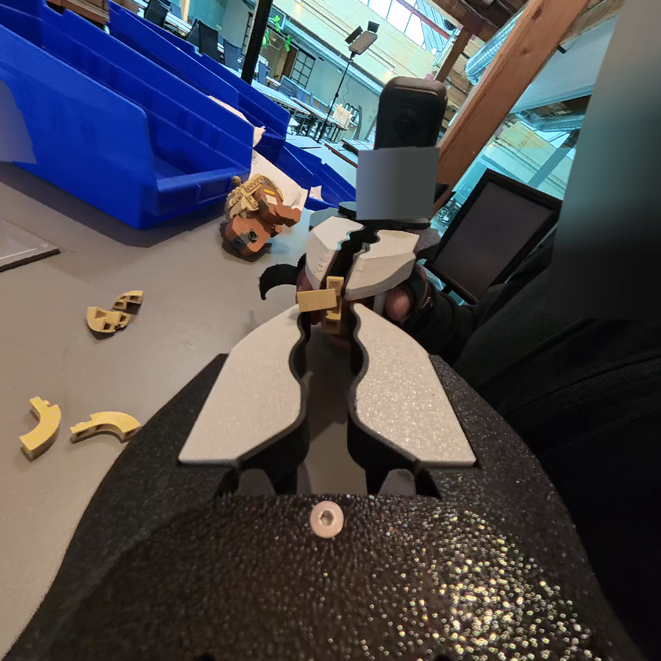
Input: depth from camera for the spot at (241,137)
Measure in mm.
Output: Approx. 377 mm
Input: Find the real distance, not the image one, between the spot at (241,137) and the spot at (231,377). Measure in mm.
Output: Approx. 414 mm
Input: I'd like to know the distance between the spot at (339,417) and the spot at (71,130). Measure in mm.
Output: Approx. 309 mm
Input: How far back from the lens is the spot at (71,130)? Measure in mm.
Output: Approx. 217 mm
